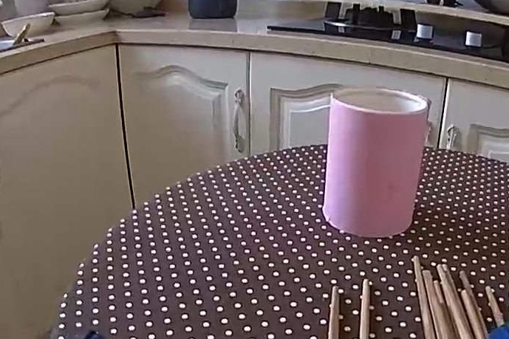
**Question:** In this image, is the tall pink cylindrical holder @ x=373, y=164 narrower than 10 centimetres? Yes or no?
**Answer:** Yes.

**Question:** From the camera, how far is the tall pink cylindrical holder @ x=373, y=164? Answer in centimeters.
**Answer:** The tall pink cylindrical holder @ x=373, y=164 sits about 35.2 centimetres away.

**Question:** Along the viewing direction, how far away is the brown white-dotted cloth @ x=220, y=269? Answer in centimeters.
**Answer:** It's 33.3 centimetres away.

